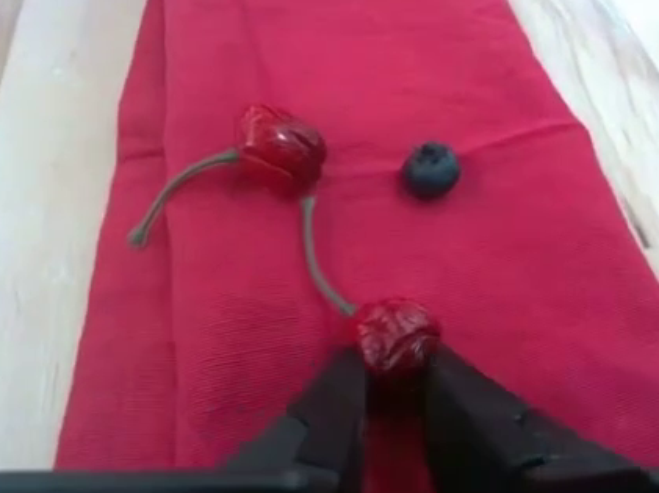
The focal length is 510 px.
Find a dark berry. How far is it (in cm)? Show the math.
Pixel: (431, 168)
Edges: (406, 187), (454, 154)
Size in pixels = √((454 − 406)² + (187 − 154)²) = 58 px
Physical size ≈ 1.5 cm
Depth = focal length × physical size / size in pixels = 510 × 1.5 / 58 = 13.2 cm
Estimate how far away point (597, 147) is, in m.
0.158
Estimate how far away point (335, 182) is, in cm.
13.3
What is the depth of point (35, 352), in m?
0.112
